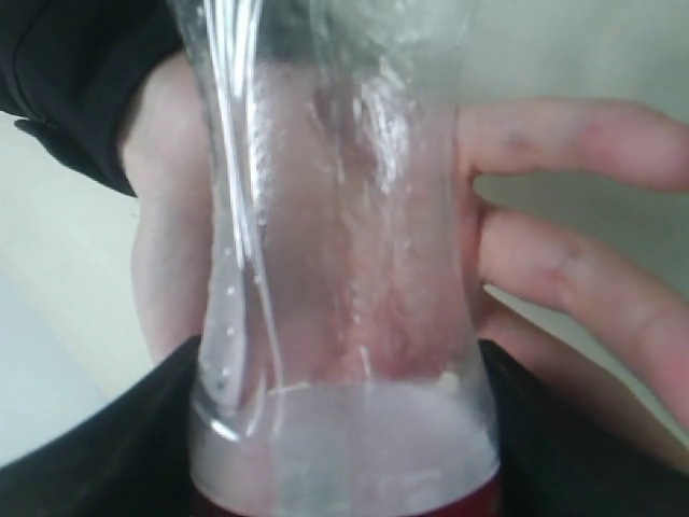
The z-distance from the camera to the point at (x=540, y=178) is 17.4 cm.
The distance from the camera to the point at (x=546, y=471) is 7.8 cm.
As far as I can tell, the point at (x=132, y=111) is 15.5 cm from the camera.
The estimated distance from the point at (x=116, y=478) to the point at (x=160, y=124) is 10.6 cm.
